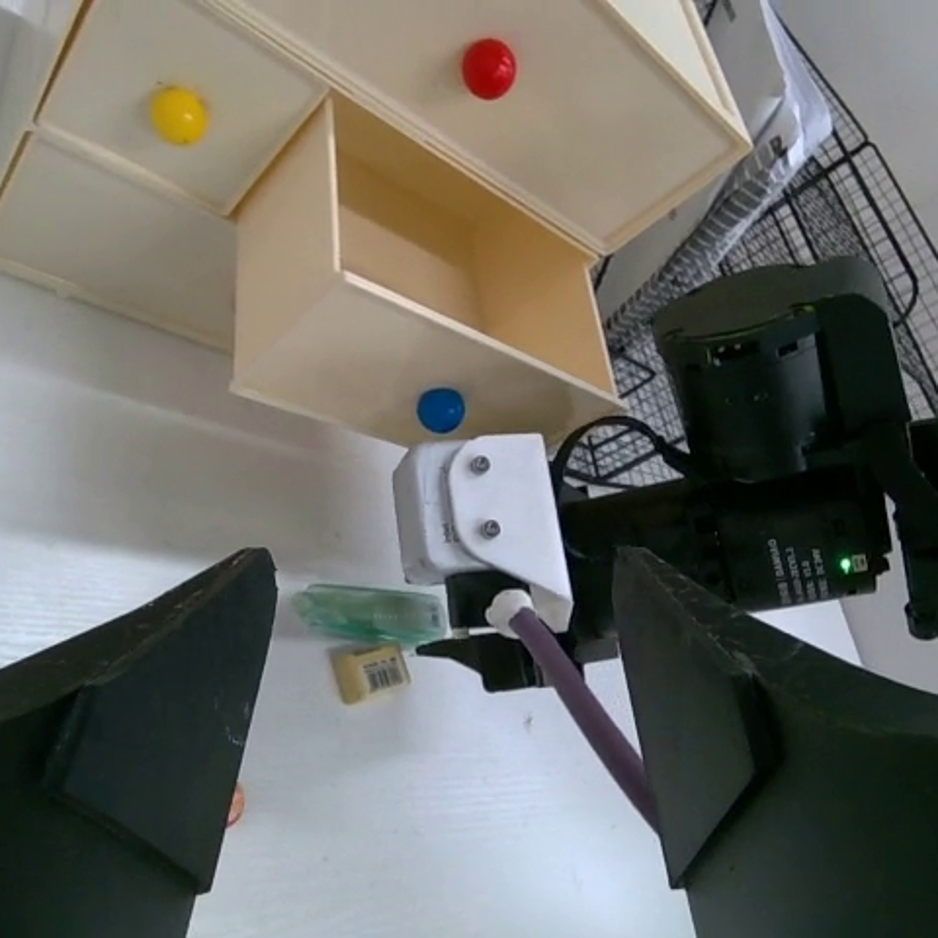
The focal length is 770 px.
From the camera's view, does putting your hand on the left side of the small red knob at x=487, y=59 and pushing move the small red knob at x=487, y=59 toward the yellow knob at x=178, y=112?

no

Looking from the camera, should the label 'the yellow knob at x=178, y=112 is on the left of the small red knob at x=487, y=59' be rejected?

no

